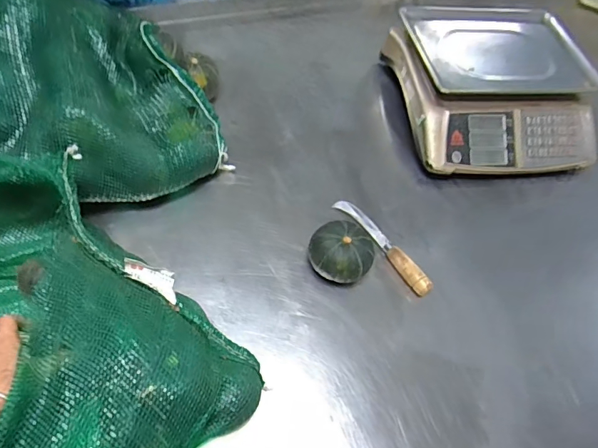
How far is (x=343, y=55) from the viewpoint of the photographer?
0.958 m

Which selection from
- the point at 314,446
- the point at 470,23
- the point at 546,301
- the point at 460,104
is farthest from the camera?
the point at 470,23

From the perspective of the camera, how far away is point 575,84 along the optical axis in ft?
2.726

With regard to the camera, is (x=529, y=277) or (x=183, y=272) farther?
(x=529, y=277)

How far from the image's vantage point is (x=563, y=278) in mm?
716

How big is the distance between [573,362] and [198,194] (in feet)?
2.019

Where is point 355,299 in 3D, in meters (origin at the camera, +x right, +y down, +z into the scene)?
(0.081, 0.114, 0.649)

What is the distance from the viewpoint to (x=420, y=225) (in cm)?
74.4

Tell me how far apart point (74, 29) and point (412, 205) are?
0.590 metres

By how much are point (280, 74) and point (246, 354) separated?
0.592m

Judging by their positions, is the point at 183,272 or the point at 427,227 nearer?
the point at 183,272

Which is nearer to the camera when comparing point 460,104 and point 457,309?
point 457,309

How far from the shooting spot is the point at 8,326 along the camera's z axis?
0.432 metres

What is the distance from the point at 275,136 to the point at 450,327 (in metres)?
0.435

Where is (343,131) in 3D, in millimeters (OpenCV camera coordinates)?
(79, -167, 846)

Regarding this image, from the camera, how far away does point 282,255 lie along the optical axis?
2.198ft

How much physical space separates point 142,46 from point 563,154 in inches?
29.00

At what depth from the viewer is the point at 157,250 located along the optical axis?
0.636m

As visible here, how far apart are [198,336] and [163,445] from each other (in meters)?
0.120

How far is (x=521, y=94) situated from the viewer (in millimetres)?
820

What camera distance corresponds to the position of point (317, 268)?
63.4cm

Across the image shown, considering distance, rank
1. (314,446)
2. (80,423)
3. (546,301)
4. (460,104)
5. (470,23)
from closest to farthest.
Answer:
(80,423), (314,446), (546,301), (460,104), (470,23)

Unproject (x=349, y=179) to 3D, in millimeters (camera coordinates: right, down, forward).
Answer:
(84, -73, 782)
